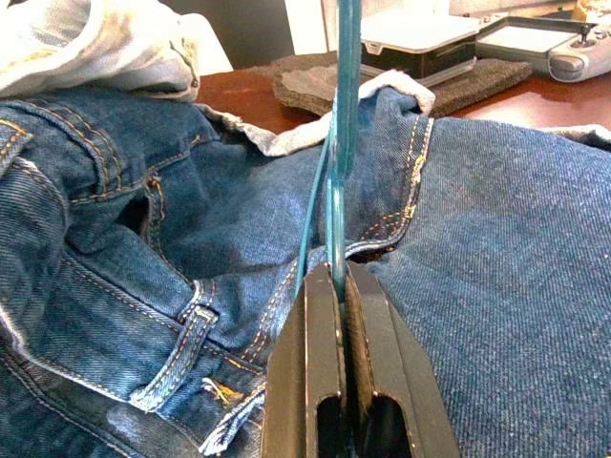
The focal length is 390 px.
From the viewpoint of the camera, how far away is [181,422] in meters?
0.128

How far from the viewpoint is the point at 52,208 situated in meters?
0.120

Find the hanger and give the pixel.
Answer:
(343, 143)

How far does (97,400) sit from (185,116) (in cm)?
14.8

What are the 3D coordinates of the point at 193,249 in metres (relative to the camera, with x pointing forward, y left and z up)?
(0.182, 0.053, -0.011)

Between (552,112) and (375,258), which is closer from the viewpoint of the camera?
(375,258)

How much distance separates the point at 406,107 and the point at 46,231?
183 mm

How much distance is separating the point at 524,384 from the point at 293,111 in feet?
1.313

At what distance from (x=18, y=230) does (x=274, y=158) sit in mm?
163

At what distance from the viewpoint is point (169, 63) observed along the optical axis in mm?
200

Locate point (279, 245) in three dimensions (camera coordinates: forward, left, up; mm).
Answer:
(174, 12, -9)

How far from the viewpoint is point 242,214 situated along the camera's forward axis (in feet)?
0.652

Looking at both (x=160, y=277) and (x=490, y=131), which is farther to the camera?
(x=490, y=131)

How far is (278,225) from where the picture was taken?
183mm

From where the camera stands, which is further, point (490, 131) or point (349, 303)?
point (490, 131)

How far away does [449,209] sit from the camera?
6.28 inches

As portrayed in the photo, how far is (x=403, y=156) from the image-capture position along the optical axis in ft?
0.621

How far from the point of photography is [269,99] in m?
0.485
